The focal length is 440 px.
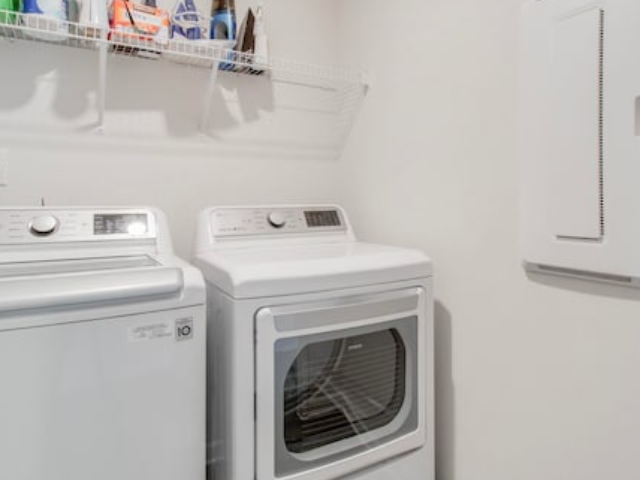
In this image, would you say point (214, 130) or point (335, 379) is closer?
point (335, 379)

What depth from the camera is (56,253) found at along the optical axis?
1471mm

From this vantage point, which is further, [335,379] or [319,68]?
[319,68]

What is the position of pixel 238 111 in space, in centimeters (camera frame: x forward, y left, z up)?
(206, 36, 59)

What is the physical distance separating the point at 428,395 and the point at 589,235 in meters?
0.75

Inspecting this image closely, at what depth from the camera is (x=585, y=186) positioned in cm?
108

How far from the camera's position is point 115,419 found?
1099 millimetres

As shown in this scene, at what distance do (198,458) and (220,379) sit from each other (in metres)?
0.20

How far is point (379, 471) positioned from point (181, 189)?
133 cm

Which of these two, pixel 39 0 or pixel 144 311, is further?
pixel 39 0

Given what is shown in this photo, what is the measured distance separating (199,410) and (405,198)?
1.08m

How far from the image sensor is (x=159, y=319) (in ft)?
3.73

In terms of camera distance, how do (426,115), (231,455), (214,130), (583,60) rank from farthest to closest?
(214,130) → (426,115) → (231,455) → (583,60)

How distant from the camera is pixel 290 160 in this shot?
220cm

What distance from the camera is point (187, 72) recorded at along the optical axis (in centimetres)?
195

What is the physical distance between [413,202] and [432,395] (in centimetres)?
73

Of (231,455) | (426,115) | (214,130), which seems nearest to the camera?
(231,455)

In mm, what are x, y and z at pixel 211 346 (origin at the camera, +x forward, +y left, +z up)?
(1408, 320, -317)

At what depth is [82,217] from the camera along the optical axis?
155 cm

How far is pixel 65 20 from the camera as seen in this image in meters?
1.50

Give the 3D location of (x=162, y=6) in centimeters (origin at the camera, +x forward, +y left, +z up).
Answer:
(187, 64, 97)

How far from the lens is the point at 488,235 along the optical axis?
1.42 metres

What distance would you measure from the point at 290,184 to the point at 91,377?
4.32 feet
